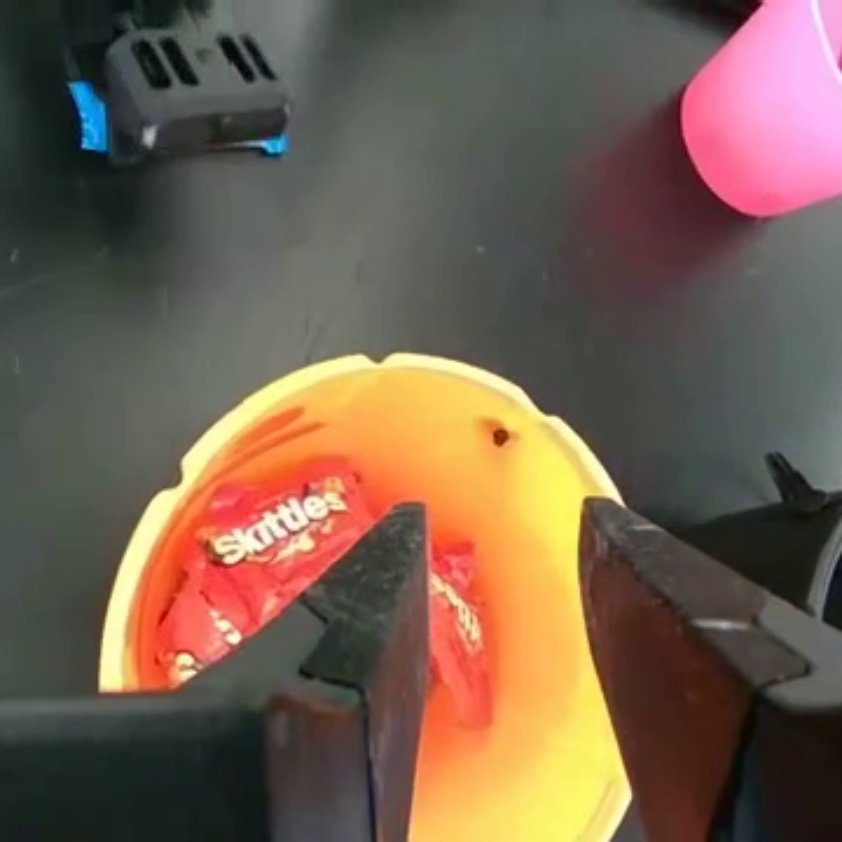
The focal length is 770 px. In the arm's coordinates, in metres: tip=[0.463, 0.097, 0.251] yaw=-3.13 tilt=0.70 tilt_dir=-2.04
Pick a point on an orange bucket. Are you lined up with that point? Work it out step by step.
Orange bucket: at (267, 468)
Going straight down, the gripper lands at: (246, 590)
Gap right in the image: about -0.005 m (as if seen from straight overhead; perspective puts the point's pixel right of the landing spot)
Gap up in the image: about 0.042 m
Image right, in the arm's axes = (cos(yaw), sin(yaw)) = (cos(-3.13), sin(-3.13)) = (-1.000, -0.012)
Image up, in the arm's axes = (-sin(yaw), cos(yaw)) = (0.012, -1.000)
Move = gap right * image right + gap up * image up = -0.005 * (-1.000, -0.012) + 0.042 * (0.012, -1.000) = (0.006, -0.042) m
New position = tip + move = (0.463, 0.097) + (0.006, -0.042) = (0.469, 0.055) m
Length of the move = sqrt(0.006^2 + (-0.042)^2) = 0.042 m
Lined up (within 0.02 m)? 0.042 >= 0.02, so no
